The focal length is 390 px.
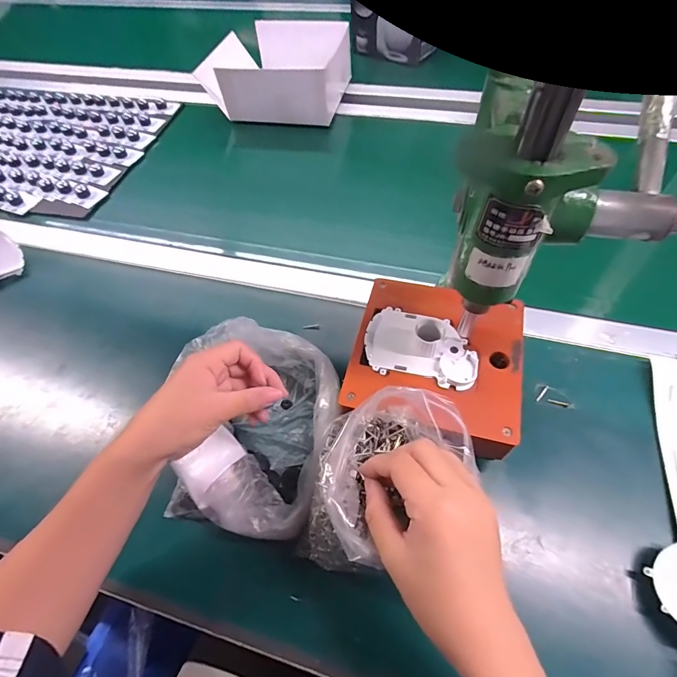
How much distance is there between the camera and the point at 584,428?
38.1 centimetres

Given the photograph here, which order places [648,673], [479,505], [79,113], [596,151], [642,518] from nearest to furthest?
[596,151]
[479,505]
[648,673]
[642,518]
[79,113]

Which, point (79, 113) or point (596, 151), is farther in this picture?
point (79, 113)

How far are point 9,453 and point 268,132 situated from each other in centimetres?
64.9

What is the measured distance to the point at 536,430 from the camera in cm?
38.7

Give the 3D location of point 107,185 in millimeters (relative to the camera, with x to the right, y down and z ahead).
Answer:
(-381, -252, 640)

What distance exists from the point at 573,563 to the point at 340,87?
77.6 centimetres

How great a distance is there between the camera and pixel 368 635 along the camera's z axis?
0.303m

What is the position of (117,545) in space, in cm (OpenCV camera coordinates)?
(-16.5, 15.5, 29.0)

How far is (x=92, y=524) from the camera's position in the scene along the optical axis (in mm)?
272

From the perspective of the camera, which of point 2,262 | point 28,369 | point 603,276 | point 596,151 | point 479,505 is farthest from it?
point 603,276

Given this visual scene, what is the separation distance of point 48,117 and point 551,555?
1044 millimetres

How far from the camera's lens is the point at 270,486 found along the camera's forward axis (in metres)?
0.345

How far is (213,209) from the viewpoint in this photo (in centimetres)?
79.0

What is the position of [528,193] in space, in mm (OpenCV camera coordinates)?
(93, -71, 190)

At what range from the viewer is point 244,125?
732mm

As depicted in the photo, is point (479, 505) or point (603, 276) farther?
point (603, 276)

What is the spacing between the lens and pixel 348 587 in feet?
1.045

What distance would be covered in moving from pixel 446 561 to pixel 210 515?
22.2 centimetres

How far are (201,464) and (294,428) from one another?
0.095 m

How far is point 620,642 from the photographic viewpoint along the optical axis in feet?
0.968

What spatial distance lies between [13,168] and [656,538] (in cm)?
99.6

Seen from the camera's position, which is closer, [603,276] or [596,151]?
[596,151]
